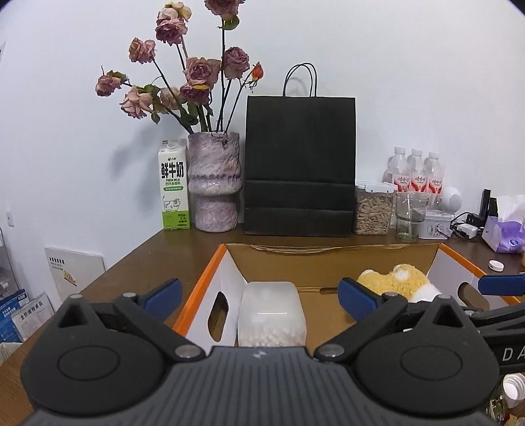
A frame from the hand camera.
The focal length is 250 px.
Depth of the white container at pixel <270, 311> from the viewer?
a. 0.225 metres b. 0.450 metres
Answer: a
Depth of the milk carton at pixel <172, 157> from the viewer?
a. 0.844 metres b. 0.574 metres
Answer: b
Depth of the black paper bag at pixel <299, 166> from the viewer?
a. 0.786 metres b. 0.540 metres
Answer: b
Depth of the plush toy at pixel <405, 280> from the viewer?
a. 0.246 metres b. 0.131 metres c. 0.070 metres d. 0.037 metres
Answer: a
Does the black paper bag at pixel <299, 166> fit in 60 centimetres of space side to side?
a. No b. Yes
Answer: b
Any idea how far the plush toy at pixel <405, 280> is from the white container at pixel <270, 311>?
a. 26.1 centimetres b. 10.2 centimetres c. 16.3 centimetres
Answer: c
